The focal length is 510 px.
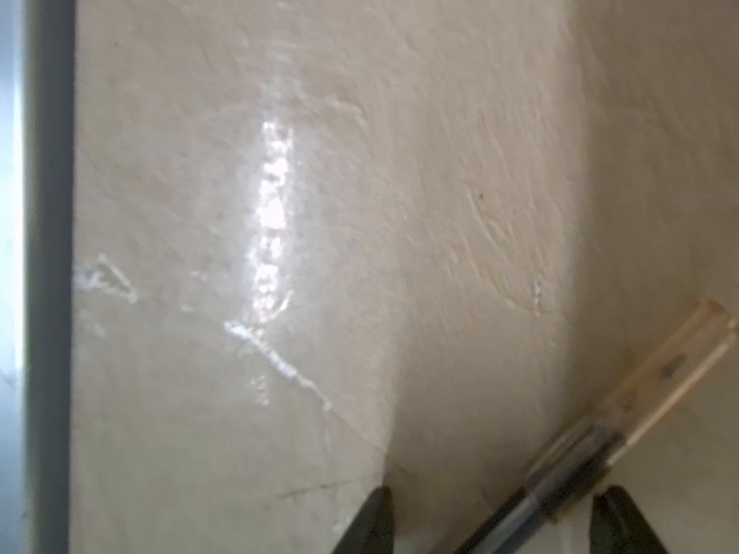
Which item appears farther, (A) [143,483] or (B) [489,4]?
(A) [143,483]

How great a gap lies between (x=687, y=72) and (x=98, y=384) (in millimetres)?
114

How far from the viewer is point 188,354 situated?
10.1 centimetres

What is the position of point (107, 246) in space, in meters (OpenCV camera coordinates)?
(-0.042, -0.005, 0.099)

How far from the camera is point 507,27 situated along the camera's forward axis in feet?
0.254

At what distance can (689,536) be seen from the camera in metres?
0.093

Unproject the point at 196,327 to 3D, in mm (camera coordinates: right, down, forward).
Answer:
(-28, 8, 100)

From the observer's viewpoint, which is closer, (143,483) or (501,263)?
(501,263)

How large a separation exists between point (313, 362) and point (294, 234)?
22 mm

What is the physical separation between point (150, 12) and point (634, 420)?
10.3cm

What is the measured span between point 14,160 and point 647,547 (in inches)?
4.50

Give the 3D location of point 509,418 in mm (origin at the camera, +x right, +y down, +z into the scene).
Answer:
(26, 25, 93)

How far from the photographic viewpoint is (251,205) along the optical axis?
0.093m

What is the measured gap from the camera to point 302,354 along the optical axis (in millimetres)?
97

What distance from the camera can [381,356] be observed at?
9.5 cm

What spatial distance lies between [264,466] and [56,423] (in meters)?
0.037

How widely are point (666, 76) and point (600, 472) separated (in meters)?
0.067

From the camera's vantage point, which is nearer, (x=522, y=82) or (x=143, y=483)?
(x=522, y=82)

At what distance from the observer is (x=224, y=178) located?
0.303 feet

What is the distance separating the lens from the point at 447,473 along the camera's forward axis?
3.86 inches

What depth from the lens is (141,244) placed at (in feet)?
0.321
